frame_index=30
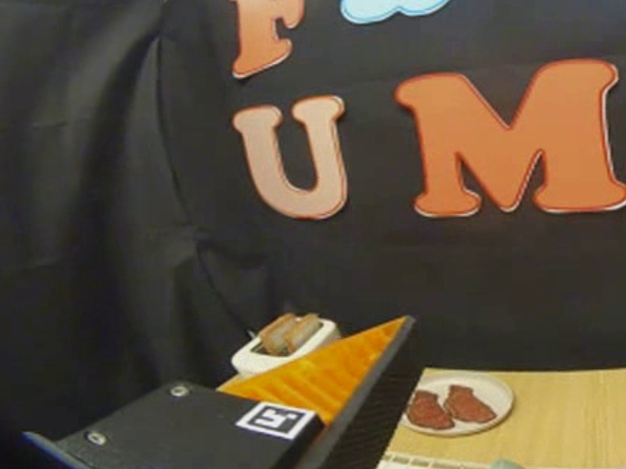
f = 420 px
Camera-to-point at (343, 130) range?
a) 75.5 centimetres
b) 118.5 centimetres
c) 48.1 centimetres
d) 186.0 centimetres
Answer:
a
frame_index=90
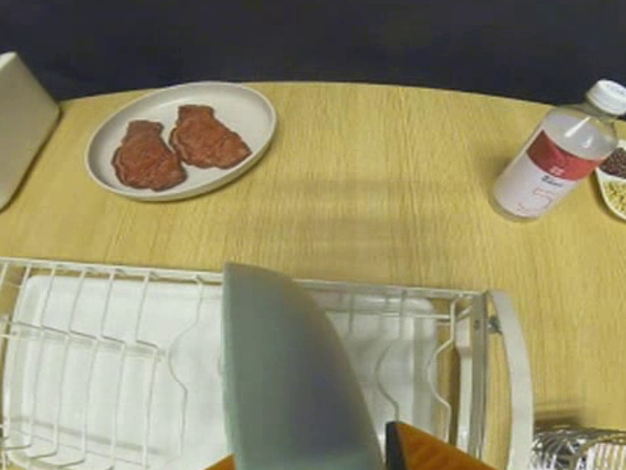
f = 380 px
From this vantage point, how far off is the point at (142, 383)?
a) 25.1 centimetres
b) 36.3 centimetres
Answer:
a
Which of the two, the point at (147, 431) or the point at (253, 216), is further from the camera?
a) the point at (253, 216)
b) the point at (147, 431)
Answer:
a
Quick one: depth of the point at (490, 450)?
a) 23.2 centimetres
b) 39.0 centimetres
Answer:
a
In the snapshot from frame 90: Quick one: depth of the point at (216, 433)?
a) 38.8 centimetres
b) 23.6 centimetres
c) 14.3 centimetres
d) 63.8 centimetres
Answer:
b
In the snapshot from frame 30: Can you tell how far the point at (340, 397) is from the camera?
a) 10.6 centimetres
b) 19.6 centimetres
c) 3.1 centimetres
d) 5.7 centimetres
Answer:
a
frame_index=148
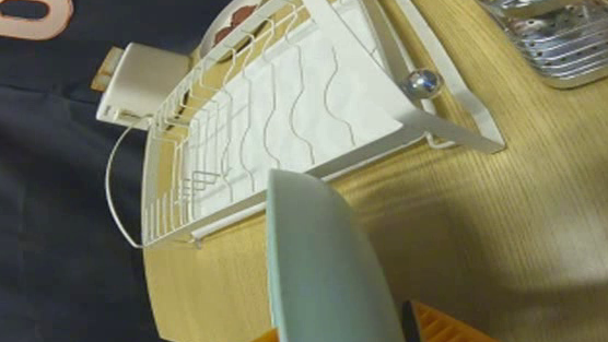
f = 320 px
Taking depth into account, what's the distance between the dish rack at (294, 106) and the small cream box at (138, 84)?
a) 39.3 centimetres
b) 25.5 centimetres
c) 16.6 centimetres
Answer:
a
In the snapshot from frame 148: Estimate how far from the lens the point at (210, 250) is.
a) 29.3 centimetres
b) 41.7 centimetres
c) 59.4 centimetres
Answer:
b
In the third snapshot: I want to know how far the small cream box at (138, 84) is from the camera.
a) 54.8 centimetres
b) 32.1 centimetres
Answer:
a
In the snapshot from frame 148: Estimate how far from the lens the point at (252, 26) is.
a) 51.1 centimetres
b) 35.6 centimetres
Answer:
b
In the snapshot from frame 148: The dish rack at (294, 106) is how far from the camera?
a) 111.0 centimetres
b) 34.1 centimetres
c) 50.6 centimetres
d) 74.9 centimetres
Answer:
b
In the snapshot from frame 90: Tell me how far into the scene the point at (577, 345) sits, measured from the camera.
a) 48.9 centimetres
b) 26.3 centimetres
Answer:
b
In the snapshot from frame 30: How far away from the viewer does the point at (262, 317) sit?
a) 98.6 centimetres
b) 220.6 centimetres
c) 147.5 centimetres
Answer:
a
